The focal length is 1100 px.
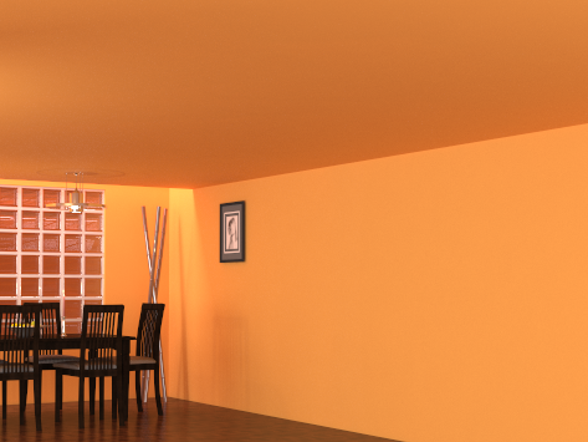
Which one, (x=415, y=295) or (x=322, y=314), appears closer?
(x=415, y=295)

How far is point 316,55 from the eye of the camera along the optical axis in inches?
152

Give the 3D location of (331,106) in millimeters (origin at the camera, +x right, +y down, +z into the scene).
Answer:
(163, -508, 4944)

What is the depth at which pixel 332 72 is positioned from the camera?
4.18 meters

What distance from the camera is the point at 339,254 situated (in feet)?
23.6

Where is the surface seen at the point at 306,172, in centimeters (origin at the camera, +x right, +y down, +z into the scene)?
(8, -33, 756)

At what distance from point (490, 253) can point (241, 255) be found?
2604mm

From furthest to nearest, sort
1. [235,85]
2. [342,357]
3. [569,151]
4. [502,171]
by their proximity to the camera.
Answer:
1. [342,357]
2. [502,171]
3. [569,151]
4. [235,85]

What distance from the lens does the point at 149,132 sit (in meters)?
5.72

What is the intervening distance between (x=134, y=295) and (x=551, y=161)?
437 centimetres

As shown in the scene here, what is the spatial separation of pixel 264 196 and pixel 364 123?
2.62 m

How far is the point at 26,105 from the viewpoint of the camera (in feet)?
15.9

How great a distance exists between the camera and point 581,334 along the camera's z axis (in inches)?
216

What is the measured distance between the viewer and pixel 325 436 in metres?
6.77

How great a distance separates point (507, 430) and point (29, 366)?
300 cm

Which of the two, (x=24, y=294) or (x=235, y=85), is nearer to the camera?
(x=235, y=85)

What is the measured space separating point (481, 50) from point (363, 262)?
328 cm

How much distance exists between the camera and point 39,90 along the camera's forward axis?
449cm

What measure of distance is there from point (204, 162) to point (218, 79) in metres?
2.81

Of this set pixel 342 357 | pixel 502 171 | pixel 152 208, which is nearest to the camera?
pixel 502 171

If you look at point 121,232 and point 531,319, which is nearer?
point 531,319

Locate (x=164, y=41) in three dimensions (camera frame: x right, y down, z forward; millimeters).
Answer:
(-427, -590, 3633)

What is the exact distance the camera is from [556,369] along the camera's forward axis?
5610 mm
